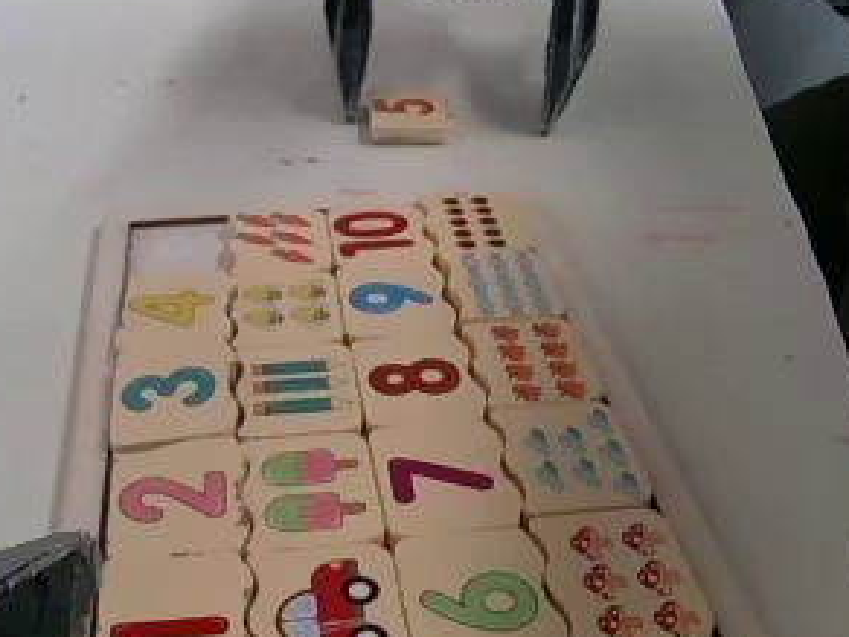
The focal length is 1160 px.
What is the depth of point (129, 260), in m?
0.326
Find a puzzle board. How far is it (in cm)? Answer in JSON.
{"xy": [373, 478], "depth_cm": 24.4}
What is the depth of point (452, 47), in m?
0.461
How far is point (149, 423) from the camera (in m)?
0.259
